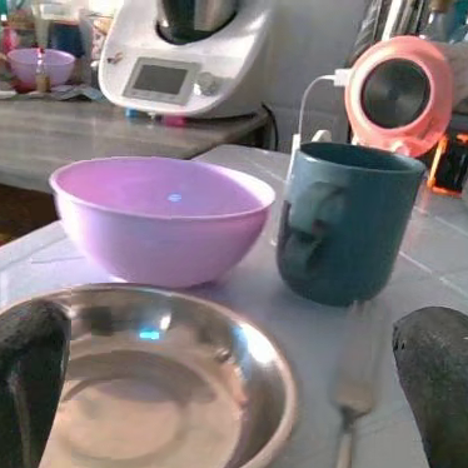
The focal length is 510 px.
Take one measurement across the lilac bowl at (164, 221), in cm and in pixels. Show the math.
True span ≈ 12.2 cm
Edge pixels: (58, 209), (259, 233)
Apparent span = √((259 − 58)² + (233 − 209)²) = 202 px
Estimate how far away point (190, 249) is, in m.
0.288
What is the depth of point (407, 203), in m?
0.294
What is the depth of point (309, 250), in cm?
30.4
